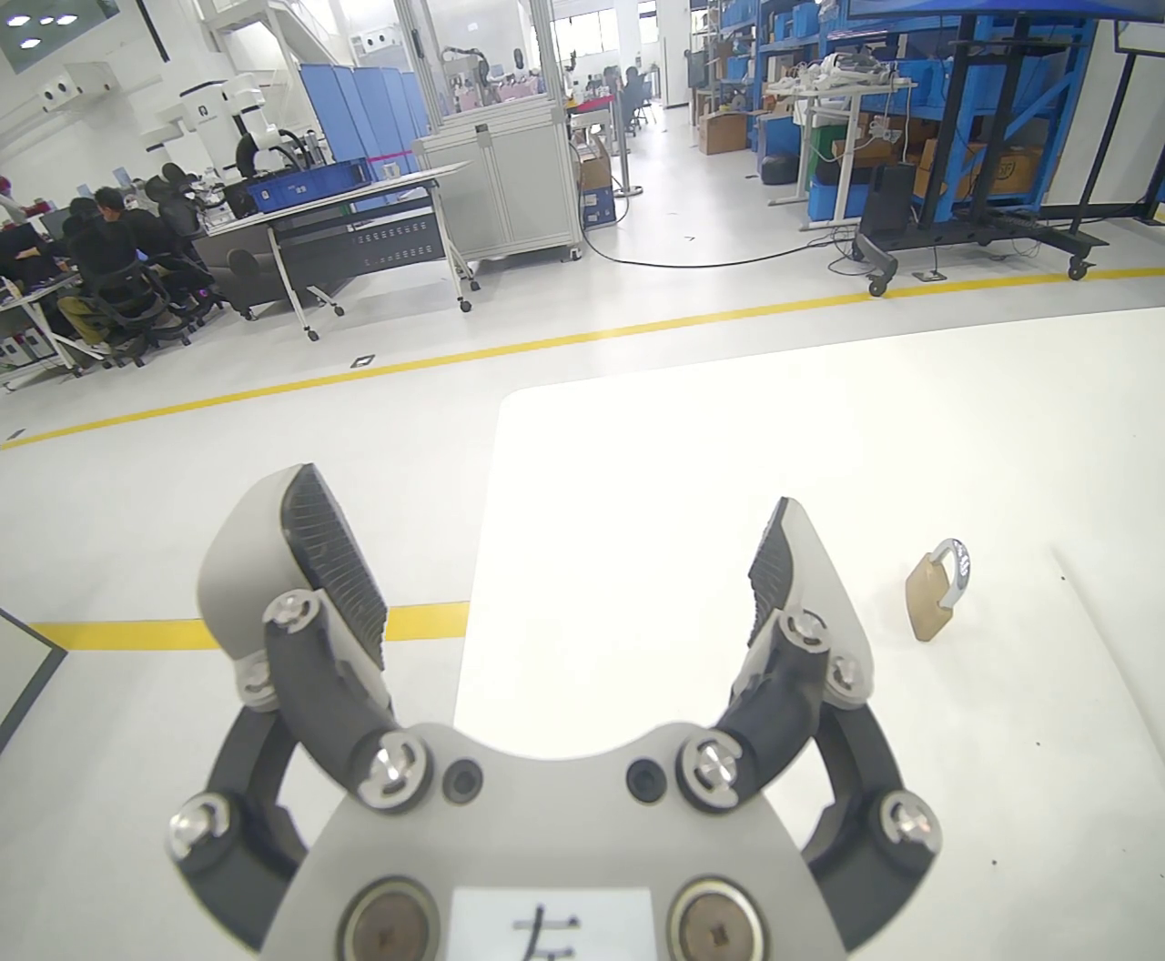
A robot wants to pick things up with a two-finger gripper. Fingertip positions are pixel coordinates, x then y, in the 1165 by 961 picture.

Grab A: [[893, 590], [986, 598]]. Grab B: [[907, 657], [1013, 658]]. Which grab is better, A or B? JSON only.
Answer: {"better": "A", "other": "misses"}

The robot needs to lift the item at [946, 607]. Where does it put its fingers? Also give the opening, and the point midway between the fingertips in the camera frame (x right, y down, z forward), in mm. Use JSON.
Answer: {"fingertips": [[899, 586], [976, 592]], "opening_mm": 42, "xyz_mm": [221, 64, 248]}

